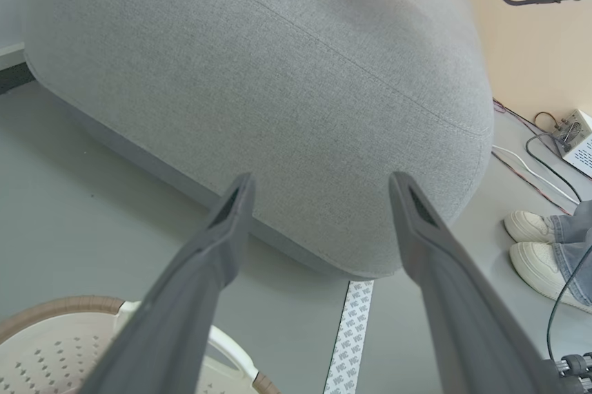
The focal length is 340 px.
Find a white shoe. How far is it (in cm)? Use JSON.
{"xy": [528, 226], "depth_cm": 78.5}
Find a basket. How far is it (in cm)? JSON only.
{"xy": [28, 363], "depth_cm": 23.7}
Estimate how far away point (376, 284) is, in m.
0.559
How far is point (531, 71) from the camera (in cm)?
135.4
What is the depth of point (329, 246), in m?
0.406
